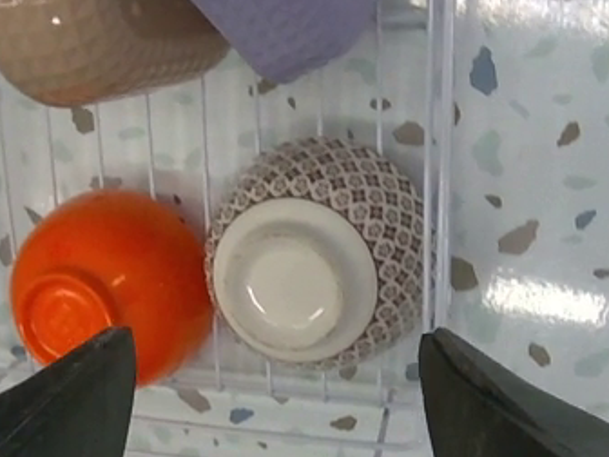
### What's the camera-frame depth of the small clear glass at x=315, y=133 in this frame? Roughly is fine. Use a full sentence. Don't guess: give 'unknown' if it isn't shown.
unknown

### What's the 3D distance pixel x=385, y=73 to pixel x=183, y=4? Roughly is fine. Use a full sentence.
Measured in 3D, the distance from pixel x=385, y=73 to pixel x=183, y=4 is 5 inches.

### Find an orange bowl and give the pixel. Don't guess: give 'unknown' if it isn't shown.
x=107, y=280

